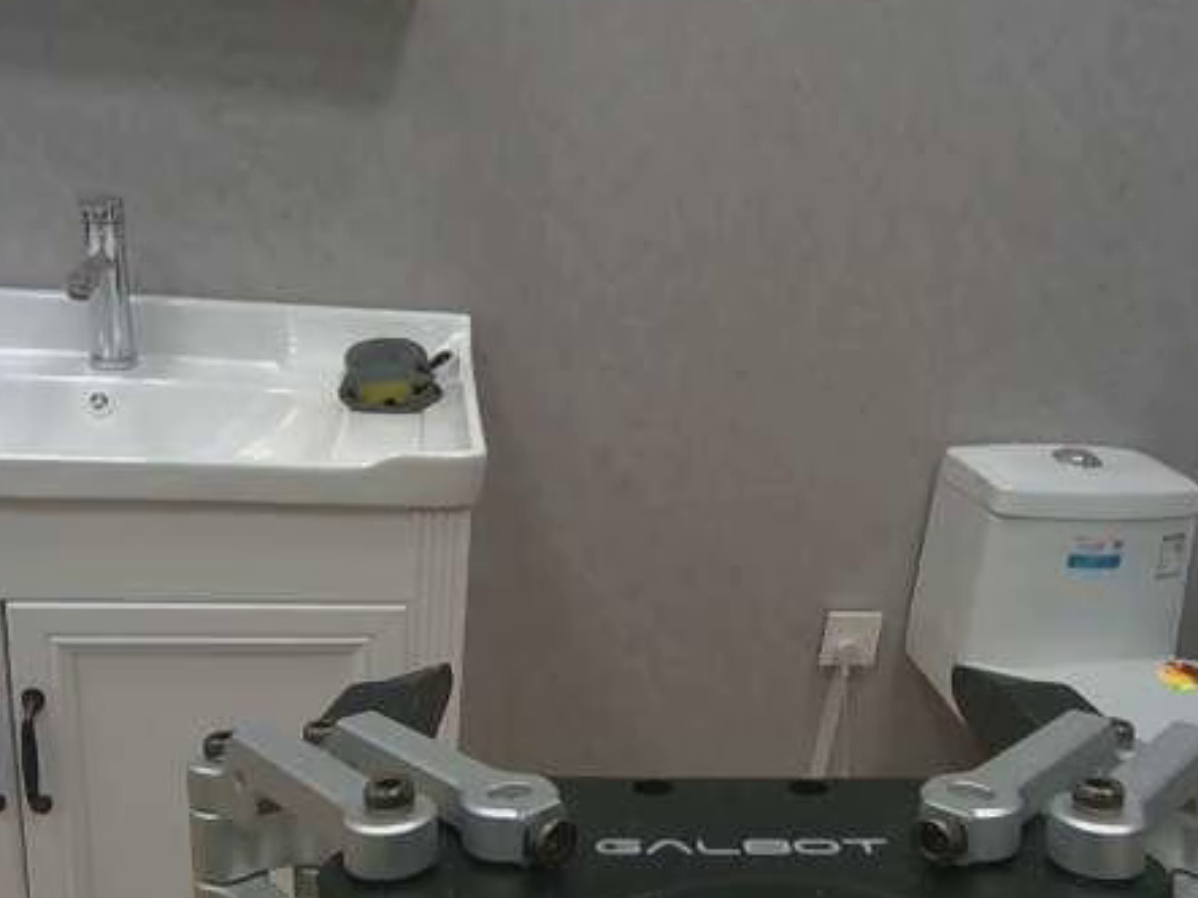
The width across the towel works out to 4.1 inches.
